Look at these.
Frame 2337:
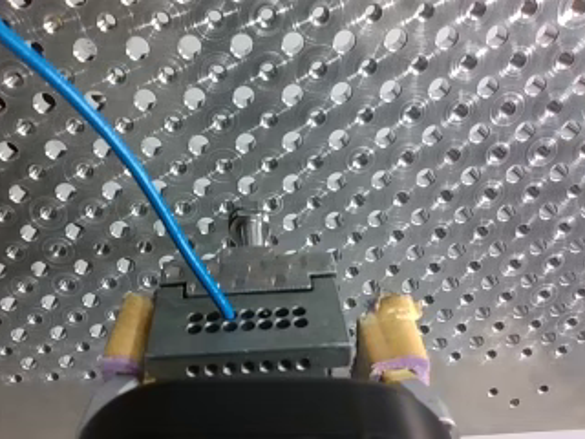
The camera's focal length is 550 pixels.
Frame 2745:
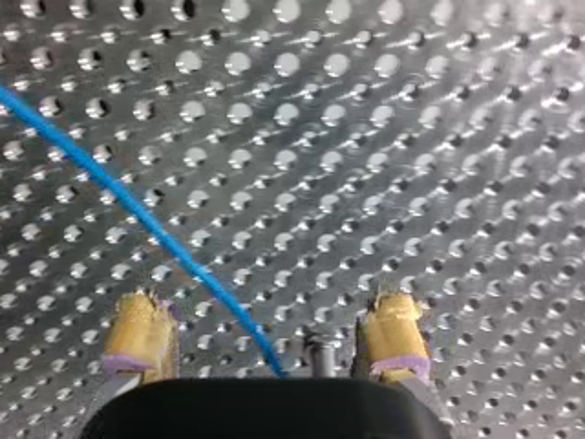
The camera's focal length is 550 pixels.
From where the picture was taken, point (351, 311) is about 10.7 inches away.
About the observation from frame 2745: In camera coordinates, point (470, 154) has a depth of 9.4 inches.
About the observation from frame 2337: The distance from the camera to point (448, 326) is 11.6 inches.
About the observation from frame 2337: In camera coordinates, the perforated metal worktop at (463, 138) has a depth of 9.5 inches.
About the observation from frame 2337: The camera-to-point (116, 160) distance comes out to 9.1 inches.
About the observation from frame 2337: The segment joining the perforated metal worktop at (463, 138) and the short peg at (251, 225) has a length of 3.9 inches.
